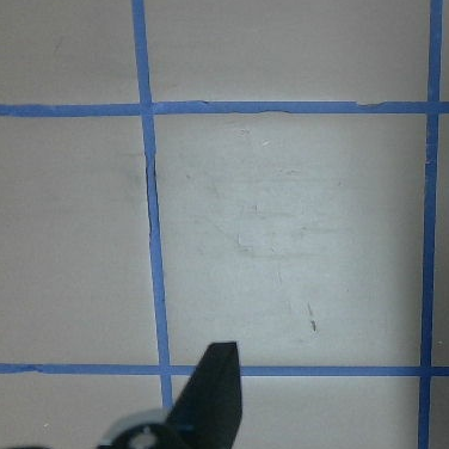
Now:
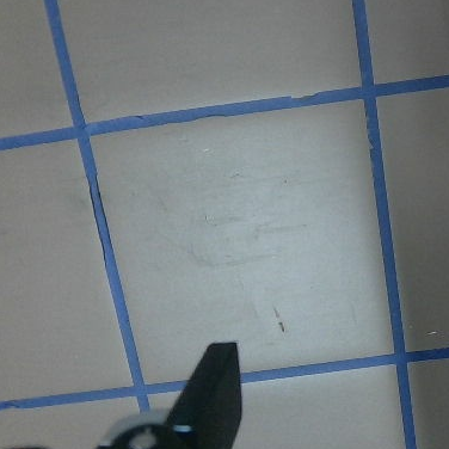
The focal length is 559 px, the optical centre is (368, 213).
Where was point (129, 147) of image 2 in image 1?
[191, 131]
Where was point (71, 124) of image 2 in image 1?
[137, 101]
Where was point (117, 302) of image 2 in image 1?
[156, 281]
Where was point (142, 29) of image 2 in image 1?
[222, 17]
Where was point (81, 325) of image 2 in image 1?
[117, 298]
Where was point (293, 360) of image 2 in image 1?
[319, 359]
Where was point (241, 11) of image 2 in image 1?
[321, 13]
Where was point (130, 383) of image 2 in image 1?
[156, 362]
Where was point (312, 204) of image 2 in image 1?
[361, 210]
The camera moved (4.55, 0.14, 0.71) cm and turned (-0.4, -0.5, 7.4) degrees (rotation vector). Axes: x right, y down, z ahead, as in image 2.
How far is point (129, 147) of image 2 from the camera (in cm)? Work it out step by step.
Same point in image 1: (191, 131)
Lens distortion: small
With the camera's turn undone = (191, 131) rotated by (0.4, 0.5, -7.4) degrees = (187, 150)
Parallax in x = 187 - 129 = 58 px
Pixels from centre = 187 - 368 = -181 px
Depth = (focal length · move right - pixels from centre · move ahead) / parallax = (559 · 4.55 - (-181) · 0.71) / 58 = (2543.45 - (-128.51)) / 58 = 2671.96 / 58 = 46.1 cm
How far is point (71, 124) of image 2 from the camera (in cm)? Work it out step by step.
Same point in image 1: (137, 101)
Lens distortion: small
With the camera's turn undone = (137, 101) rotated by (0.4, 0.5, -7.4) degrees = (130, 128)
Parallax in x = 130 - 71 = 59 px
Pixels from centre = 130 - 368 = -238 px
Depth = (focal length · move right - pixels from centre · move ahead) / parallax = (559 · 4.55 - (-238) · 0.71) / 59 = (2543.45 - (-168.98)) / 59 = 2712.43 / 59 = 46.0 cm
